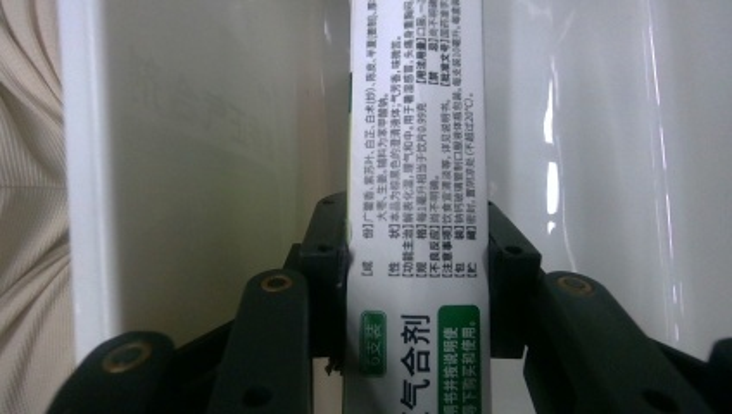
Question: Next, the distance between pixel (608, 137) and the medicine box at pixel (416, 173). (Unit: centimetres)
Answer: Between pixel (608, 137) and the medicine box at pixel (416, 173), the distance is 13.6 cm.

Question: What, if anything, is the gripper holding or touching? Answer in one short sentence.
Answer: It is holding a white medicine box printed with Chinese text.

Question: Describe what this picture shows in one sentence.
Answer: A black two-jawed gripper holds a white carton with Chinese text and green labels above a glossy white container, with beige fabric at the left edge.

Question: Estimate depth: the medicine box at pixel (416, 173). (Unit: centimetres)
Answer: In this image, the depth of the medicine box at pixel (416, 173) is roughly 8.1 cm.

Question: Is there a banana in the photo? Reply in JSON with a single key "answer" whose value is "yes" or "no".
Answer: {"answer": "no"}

